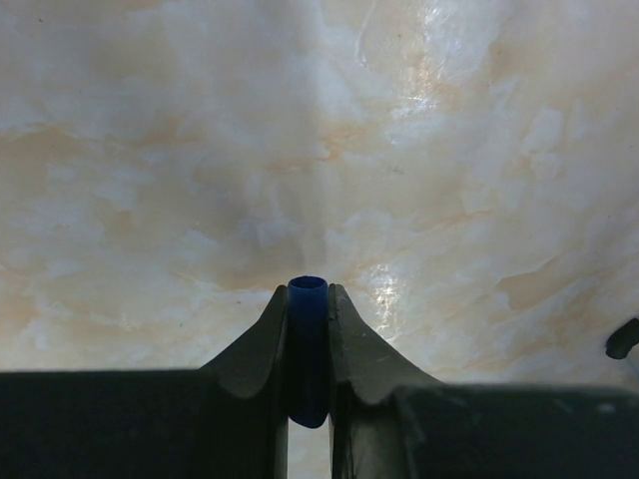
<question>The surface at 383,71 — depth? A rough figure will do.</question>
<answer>That's 13 centimeters.</answer>
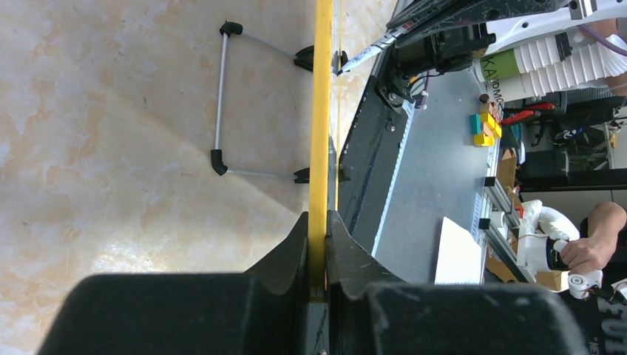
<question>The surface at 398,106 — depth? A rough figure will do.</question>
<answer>That's 55 centimeters.</answer>
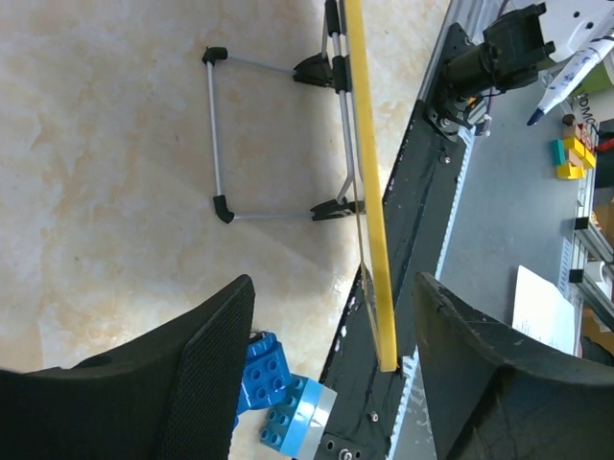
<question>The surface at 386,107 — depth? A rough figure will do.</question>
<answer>That's 52 centimeters.</answer>
